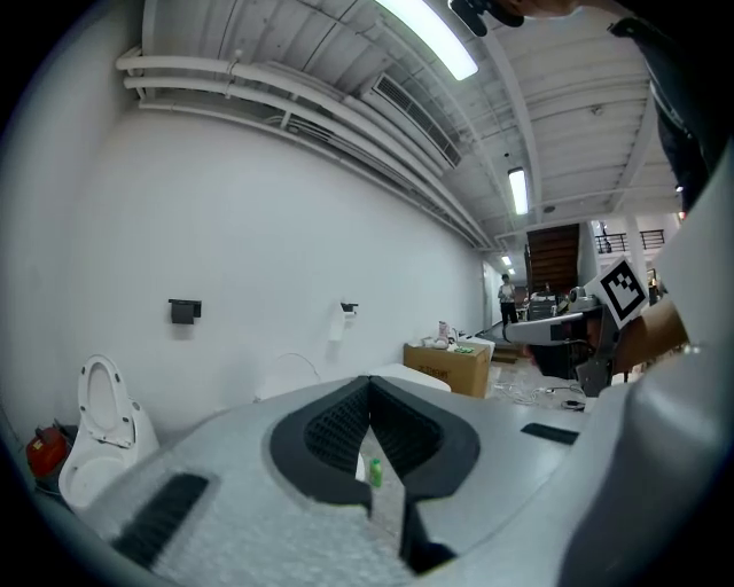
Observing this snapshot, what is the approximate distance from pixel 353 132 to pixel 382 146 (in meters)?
0.323

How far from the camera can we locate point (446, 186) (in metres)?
2.401

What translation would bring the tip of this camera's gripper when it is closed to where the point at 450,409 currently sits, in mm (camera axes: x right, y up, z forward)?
(28, 3, -49)

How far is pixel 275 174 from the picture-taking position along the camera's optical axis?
1.138 m

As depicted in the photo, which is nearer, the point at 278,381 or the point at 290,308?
the point at 278,381

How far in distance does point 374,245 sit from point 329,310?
32.33 inches

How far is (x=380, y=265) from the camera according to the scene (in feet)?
5.880

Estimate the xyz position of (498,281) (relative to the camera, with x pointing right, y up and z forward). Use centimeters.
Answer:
(442.5, 34.9, 499.5)

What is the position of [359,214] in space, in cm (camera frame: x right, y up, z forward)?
(-7.2, 77.9, 166.0)

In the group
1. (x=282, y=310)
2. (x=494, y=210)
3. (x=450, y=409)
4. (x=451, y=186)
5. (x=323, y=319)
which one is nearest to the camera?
(x=450, y=409)

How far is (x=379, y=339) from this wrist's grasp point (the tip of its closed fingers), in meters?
1.670

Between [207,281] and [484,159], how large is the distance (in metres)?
3.122

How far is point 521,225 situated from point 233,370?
16.697 ft

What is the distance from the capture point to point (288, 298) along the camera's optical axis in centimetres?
119.1

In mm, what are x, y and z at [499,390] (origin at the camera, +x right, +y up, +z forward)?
(1720, -1281, 1736)

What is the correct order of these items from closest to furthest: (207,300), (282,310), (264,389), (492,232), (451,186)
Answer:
(264,389), (207,300), (282,310), (451,186), (492,232)

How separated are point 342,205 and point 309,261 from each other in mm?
666

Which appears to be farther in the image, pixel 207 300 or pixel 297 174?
pixel 297 174

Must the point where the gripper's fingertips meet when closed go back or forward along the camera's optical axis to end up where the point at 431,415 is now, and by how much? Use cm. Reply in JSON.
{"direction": "back", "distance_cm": 5.1}

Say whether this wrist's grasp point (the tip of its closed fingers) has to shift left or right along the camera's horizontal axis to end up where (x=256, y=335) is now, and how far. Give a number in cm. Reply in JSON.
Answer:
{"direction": "left", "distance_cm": 74.9}

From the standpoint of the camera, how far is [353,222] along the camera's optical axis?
1.608m

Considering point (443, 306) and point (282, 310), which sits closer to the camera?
point (282, 310)

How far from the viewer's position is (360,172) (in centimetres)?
161.7

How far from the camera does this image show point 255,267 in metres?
1.051

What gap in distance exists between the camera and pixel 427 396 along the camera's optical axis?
0.076 metres

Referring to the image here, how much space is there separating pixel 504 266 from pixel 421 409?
6.505 meters

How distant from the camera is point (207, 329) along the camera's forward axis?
0.833 meters
